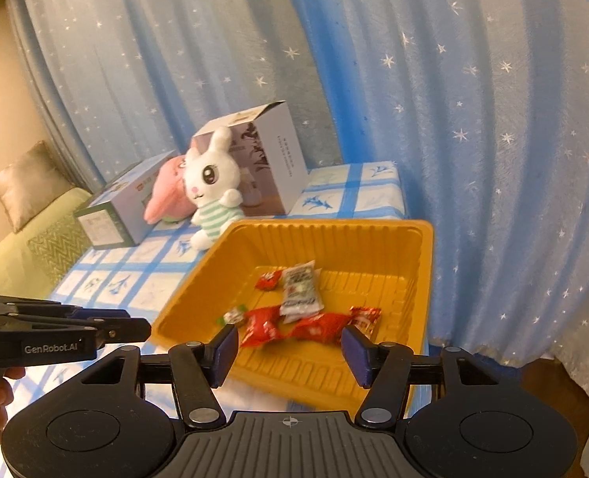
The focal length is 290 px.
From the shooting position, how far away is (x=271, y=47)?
511 mm

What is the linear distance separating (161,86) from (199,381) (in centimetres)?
98.4

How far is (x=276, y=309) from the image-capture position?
32.8cm

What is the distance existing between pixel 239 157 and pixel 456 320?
774 mm

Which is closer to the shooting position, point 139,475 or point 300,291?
point 139,475

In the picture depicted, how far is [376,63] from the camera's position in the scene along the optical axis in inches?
19.58

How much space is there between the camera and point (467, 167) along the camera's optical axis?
0.52m

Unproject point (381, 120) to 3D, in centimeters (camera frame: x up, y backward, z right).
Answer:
(25.6, -57.6, 18.4)

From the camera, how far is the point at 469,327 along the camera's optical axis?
2.446 ft

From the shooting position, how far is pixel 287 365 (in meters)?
0.29

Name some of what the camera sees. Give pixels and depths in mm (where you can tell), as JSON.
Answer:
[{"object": "white-grey packet", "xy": [300, 293], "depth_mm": 328}, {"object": "small red snack", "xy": [267, 280], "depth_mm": 376}, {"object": "green-white box", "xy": [117, 209], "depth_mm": 567}, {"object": "small green-wrapped candy", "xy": [233, 316], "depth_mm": 343}, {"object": "cushion", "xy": [19, 185]}, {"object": "grey box", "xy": [266, 158], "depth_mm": 472}]

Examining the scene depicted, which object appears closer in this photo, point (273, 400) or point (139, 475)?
point (139, 475)

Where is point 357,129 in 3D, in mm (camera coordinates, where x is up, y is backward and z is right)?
(247, -619, 141)

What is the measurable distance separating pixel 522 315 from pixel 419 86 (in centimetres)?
68.7

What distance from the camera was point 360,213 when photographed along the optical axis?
47.3 cm

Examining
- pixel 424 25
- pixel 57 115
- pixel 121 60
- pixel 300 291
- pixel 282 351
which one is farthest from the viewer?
pixel 57 115

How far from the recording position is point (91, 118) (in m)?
1.06

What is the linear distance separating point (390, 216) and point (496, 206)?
263 millimetres
